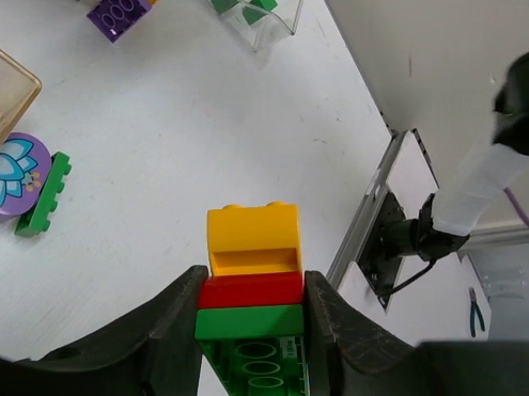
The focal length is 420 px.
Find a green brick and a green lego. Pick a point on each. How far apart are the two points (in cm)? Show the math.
Green brick: pixel (265, 0), depth ~ 53.5 cm
Green lego: pixel (35, 222), depth ~ 29.8 cm
Difference in the image plane ~ 33.2 cm
Depth difference = 53.5 - 29.8 = 23.7 cm
Total distance = sqrt(difference in the image plane**2 + depth difference**2) = sqrt(33.2**2 + 23.7**2) = 40.8 cm
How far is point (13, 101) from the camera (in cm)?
29.1
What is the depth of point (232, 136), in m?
0.503
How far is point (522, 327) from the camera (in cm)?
121.7
